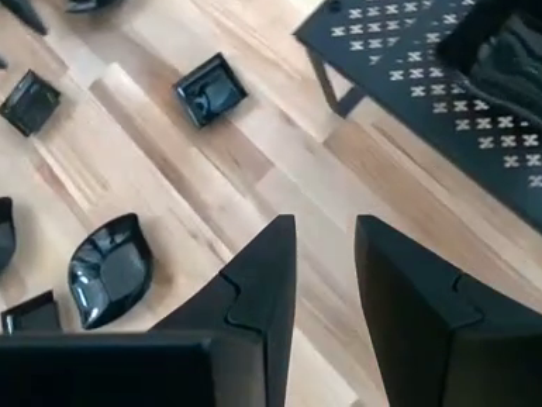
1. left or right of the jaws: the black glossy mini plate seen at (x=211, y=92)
left
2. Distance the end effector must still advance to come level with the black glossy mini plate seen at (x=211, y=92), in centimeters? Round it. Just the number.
36
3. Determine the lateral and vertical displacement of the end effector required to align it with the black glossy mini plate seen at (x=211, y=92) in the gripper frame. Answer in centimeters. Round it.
9 to the left and 5 down
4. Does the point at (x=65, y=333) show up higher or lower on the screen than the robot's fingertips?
lower
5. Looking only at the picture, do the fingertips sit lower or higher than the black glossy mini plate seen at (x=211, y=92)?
lower
